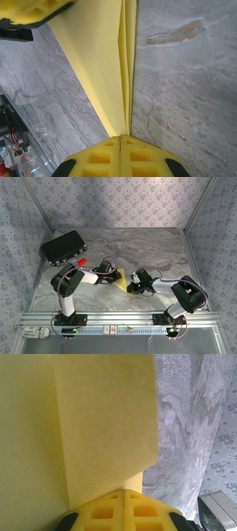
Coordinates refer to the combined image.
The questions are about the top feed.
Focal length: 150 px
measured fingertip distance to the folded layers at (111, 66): 0.050 m
